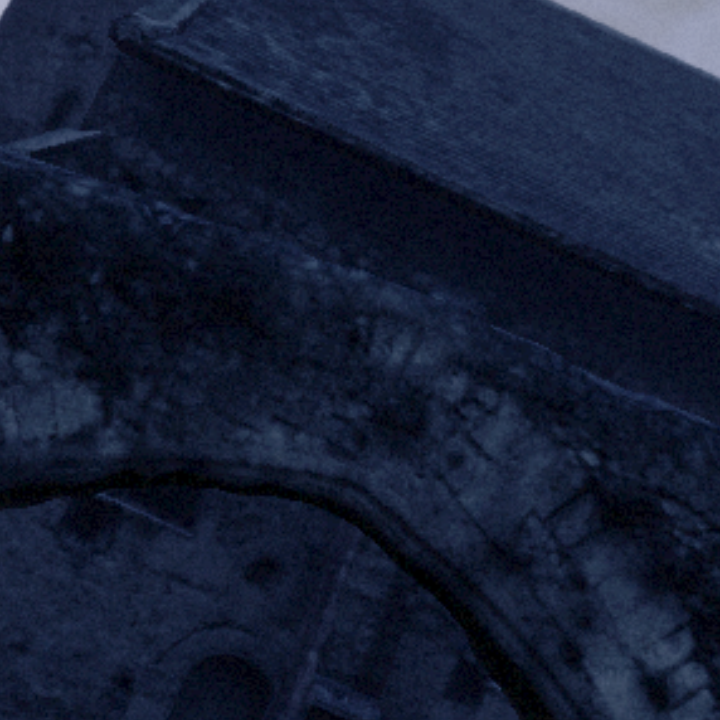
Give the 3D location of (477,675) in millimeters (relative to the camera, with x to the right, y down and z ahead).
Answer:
(1133, 3141, 8606)

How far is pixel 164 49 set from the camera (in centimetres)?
783

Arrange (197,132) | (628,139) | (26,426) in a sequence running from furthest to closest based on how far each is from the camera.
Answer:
(628,139) > (197,132) > (26,426)

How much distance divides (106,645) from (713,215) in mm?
9156

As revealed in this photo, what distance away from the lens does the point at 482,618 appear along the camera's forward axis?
4.20 meters

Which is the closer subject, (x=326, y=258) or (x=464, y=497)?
(x=464, y=497)

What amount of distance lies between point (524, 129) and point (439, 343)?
719cm

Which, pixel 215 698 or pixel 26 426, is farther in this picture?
pixel 215 698

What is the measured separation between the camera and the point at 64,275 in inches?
161

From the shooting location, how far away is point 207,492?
27.9ft

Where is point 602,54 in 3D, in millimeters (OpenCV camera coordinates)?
(4046, -5211, 13645)

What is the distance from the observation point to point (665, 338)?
9.48m

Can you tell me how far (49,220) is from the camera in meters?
4.13

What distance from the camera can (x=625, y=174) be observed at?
10.9 meters

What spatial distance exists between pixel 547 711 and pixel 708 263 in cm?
739

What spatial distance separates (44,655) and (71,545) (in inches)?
40.8

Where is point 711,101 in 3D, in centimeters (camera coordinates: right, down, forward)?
(591, -446, 1403)

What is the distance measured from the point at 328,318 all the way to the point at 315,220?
15.4ft

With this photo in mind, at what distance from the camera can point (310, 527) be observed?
330 inches

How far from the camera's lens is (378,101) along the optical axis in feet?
31.5

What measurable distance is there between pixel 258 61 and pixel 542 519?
22.2 feet

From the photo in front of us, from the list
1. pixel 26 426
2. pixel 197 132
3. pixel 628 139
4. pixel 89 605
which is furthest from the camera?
pixel 628 139

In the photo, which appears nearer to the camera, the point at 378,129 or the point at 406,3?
the point at 378,129
